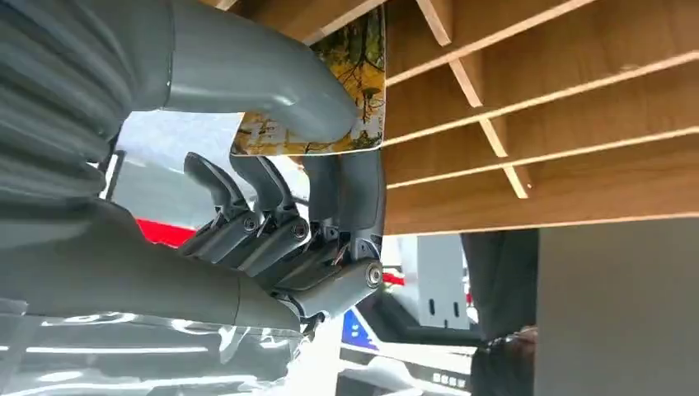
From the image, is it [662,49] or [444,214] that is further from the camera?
[444,214]

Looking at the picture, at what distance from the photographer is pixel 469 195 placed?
0.168 metres

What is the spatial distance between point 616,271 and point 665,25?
10.7 centimetres

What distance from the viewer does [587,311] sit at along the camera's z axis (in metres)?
0.160

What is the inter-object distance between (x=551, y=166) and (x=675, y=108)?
4.7cm

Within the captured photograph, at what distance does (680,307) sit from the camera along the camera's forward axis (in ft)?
0.463

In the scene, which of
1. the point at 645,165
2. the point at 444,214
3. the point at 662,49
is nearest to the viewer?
the point at 662,49

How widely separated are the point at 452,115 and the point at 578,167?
5.9 centimetres

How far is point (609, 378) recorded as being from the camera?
14.9 centimetres

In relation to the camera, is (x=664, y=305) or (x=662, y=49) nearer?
(x=662, y=49)

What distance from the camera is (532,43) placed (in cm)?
11.3

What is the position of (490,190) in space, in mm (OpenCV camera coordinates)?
(64, -5, 162)

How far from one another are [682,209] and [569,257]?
60 mm

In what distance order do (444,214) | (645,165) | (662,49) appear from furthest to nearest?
(444,214) > (645,165) > (662,49)

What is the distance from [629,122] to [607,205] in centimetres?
3.5

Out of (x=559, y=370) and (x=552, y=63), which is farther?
(x=559, y=370)

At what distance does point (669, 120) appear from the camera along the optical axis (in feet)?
0.332

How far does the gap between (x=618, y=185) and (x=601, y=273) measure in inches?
2.06

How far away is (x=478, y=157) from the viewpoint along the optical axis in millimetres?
140

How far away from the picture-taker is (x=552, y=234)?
0.178 meters

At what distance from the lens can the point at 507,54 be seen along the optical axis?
118mm

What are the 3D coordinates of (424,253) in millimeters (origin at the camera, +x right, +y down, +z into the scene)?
(225, 161, 1084)

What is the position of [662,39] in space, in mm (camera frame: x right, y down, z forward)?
(80, -41, 91)
